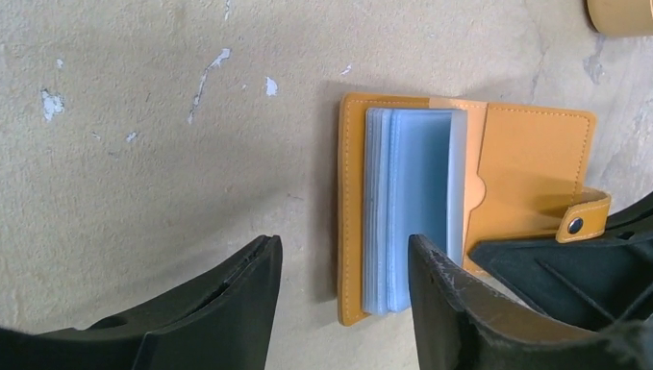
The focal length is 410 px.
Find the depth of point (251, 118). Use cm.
16.3 centimeters
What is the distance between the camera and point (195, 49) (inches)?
5.8 inches
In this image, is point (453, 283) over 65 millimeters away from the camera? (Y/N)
Y
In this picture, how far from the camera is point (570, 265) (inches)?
8.5 inches
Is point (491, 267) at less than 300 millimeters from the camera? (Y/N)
Y
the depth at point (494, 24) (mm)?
228 millimeters
